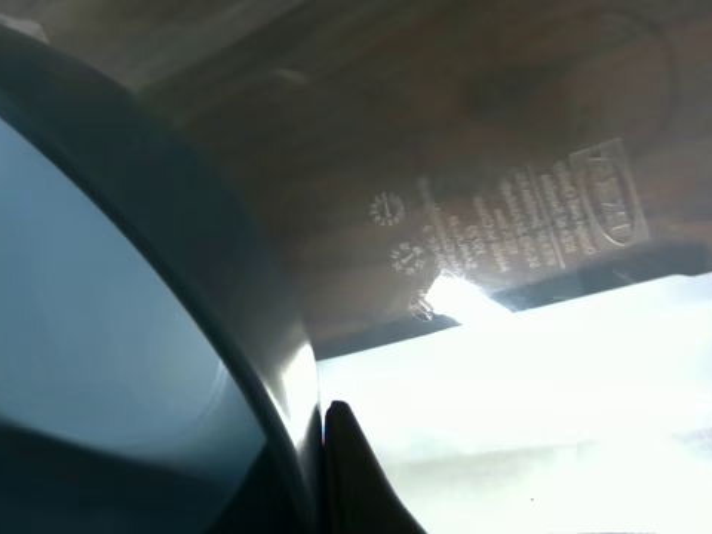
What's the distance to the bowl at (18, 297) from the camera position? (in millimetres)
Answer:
118
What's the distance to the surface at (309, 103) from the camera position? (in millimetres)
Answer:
130
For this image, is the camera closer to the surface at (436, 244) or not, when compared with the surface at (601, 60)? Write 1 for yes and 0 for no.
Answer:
0
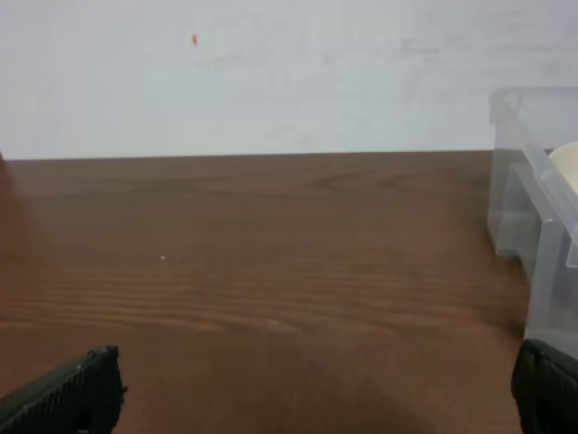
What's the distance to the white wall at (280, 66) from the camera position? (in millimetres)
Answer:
554
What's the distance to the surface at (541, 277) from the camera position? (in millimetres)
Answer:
263
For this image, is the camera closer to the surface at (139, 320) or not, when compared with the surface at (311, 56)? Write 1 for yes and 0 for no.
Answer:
1
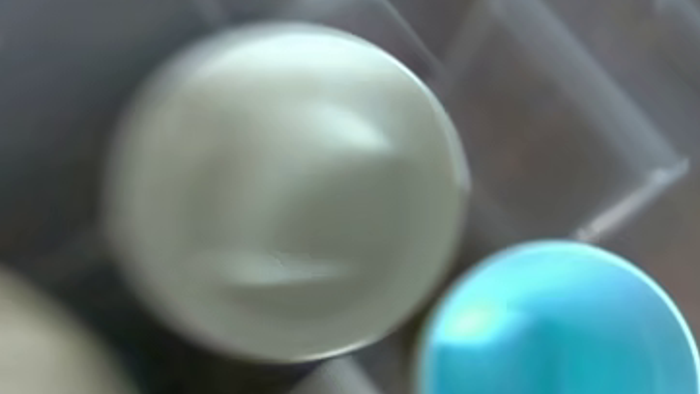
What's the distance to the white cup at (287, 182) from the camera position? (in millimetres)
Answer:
236
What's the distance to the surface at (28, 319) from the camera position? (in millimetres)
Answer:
179
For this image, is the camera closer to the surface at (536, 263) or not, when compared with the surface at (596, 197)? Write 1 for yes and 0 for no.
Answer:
1
